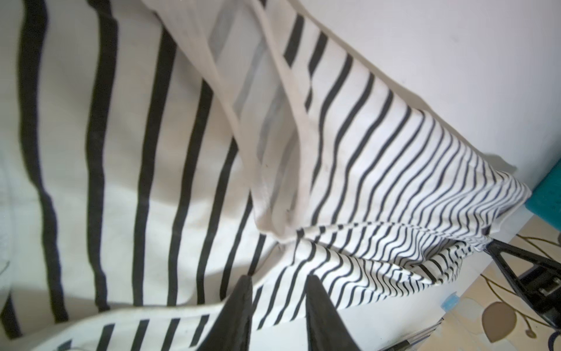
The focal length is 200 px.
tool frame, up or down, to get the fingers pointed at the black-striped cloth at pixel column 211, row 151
up

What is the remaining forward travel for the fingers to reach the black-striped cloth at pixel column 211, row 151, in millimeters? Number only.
34

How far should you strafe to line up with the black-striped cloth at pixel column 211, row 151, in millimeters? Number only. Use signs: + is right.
-36

